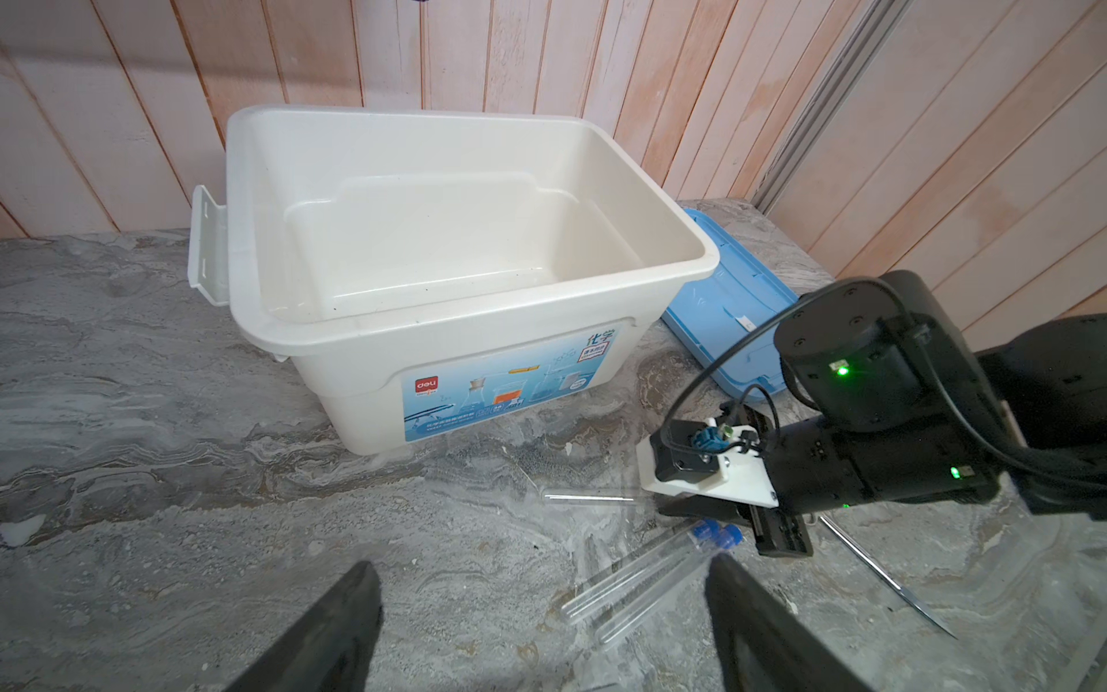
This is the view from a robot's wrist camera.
Operator: the white bin, width
Give it in mm. Roughly is fine. Leave out the unit.
Robot: 319
